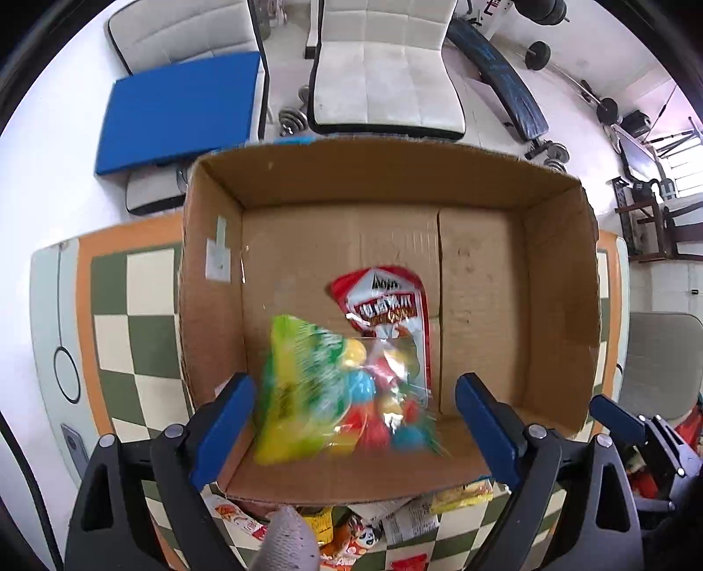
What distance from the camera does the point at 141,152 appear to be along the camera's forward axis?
0.427 meters

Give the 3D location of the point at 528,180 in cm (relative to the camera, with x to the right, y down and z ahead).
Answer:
(16.0, -10.5, 18.8)

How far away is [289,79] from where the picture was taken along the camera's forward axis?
99.1 centimetres

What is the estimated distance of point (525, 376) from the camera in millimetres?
271

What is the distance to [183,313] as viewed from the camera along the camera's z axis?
149 millimetres

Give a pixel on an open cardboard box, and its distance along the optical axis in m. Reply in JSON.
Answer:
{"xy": [562, 280], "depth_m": 0.219}

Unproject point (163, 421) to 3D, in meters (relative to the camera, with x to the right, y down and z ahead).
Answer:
(-0.240, 0.159, 0.253)

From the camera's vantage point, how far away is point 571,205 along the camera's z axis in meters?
0.192

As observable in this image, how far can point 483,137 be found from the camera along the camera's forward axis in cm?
112.8

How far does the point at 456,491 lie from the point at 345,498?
18.7cm

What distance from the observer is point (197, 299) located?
6.56 inches

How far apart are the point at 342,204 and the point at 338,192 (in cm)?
2.5

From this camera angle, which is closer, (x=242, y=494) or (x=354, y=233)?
(x=242, y=494)

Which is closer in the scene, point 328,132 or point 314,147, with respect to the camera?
point 314,147

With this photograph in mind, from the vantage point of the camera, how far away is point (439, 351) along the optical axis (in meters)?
0.265

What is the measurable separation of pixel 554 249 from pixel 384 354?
0.709 feet

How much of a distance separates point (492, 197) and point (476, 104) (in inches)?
57.48

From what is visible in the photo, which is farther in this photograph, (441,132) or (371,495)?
(441,132)
